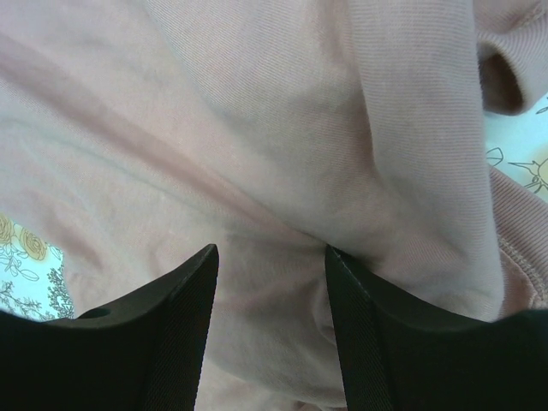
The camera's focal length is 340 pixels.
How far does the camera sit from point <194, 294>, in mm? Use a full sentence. Point <194, 294> lies at roughly 106 millimetres from the camera.
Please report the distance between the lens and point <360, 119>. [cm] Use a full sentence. The camera is separated from point <360, 119> by 12.2 centimetres.
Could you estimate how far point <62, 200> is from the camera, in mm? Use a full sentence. In camera coordinates, point <62, 200> has a depth of 215 millimetres.
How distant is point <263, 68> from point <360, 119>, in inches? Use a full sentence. From point <360, 119> to point <263, 68> it is 1.6 inches.
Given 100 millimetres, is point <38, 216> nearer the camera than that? no
